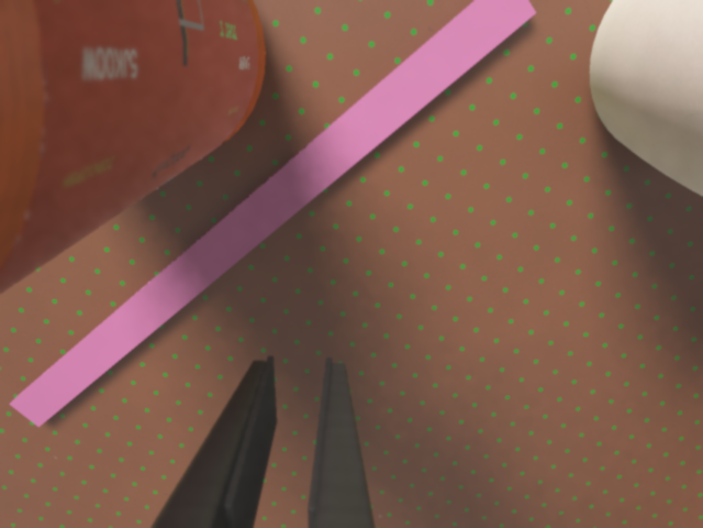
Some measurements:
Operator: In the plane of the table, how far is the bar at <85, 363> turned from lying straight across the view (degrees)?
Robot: Approximately 40°
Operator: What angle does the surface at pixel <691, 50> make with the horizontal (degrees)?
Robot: Approximately 87°
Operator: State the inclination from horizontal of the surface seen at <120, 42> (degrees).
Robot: Approximately 90°
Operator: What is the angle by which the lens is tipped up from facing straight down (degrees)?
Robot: Approximately 21°
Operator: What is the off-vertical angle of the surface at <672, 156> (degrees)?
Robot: Approximately 5°
